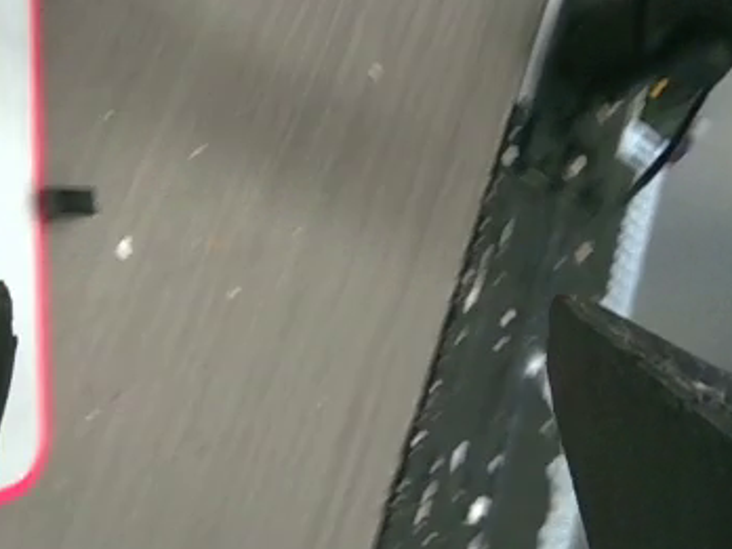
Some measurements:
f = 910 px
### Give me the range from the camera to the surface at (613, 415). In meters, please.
0.123 metres

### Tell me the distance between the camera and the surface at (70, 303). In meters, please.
0.435 metres

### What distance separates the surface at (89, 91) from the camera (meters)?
0.446 metres

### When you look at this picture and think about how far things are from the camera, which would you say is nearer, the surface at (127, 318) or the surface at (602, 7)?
the surface at (127, 318)

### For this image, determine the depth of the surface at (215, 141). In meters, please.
0.479 metres

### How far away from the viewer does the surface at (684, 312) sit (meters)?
0.645 metres

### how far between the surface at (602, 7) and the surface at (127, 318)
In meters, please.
0.362 metres

